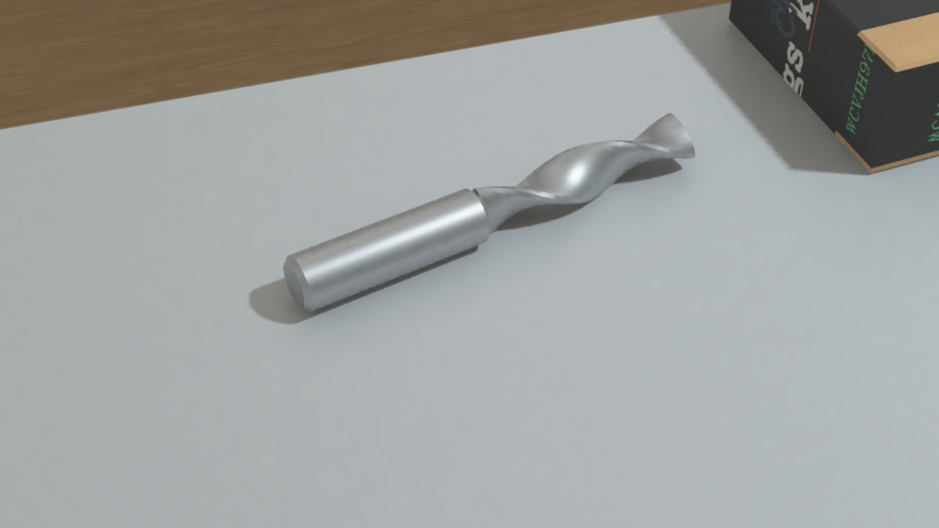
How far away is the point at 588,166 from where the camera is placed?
1.069 ft

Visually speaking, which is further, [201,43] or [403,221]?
[201,43]

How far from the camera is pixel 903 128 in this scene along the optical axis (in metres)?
0.331

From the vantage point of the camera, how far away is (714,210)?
329 millimetres

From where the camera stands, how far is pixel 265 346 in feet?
0.977

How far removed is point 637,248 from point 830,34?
0.072 meters

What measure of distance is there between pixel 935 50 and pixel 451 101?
4.51 inches

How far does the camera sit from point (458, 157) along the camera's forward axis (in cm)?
34.3

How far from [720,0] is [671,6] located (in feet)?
0.225

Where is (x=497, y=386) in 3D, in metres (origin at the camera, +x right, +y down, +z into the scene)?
(0.006, 0.025, 0.290)

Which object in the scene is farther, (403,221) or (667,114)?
(667,114)

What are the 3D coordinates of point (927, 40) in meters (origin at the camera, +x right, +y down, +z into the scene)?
(0.103, -0.050, 0.325)

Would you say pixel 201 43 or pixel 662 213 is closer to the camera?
pixel 662 213

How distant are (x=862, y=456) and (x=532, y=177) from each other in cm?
9.6

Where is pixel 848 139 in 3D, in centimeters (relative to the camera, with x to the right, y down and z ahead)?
(9.0, -3.0, 34.3)

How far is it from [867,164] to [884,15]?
0.113 ft

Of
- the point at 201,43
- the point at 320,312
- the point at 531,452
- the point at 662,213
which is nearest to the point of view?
the point at 531,452

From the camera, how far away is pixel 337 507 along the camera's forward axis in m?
0.268

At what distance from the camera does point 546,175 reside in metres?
0.324

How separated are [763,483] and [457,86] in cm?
13.8

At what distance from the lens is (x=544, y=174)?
1.063 ft

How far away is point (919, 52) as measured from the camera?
32.2cm

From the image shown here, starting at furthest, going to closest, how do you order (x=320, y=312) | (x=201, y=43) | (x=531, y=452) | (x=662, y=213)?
1. (x=201, y=43)
2. (x=662, y=213)
3. (x=320, y=312)
4. (x=531, y=452)
